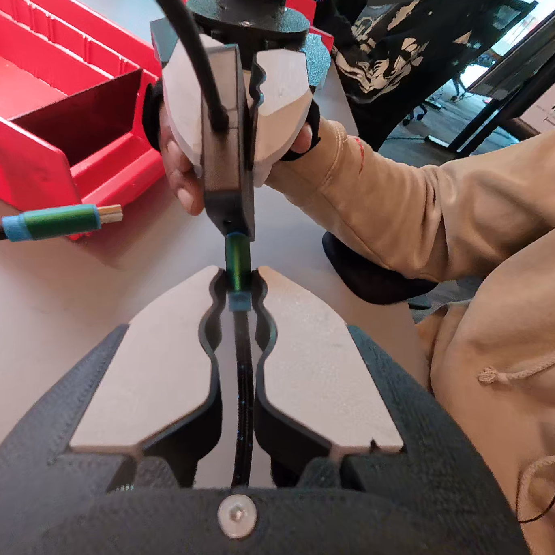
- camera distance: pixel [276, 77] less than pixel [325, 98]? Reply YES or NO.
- YES
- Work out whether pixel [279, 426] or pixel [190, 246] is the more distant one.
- Pixel [190, 246]
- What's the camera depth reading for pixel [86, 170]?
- 0.338 m
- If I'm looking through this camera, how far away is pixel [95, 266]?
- 0.282 m
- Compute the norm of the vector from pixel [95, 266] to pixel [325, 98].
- 0.643 m
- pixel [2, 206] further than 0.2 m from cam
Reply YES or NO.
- YES
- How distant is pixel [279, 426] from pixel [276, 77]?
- 0.157 m
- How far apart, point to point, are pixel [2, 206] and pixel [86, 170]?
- 0.092 m
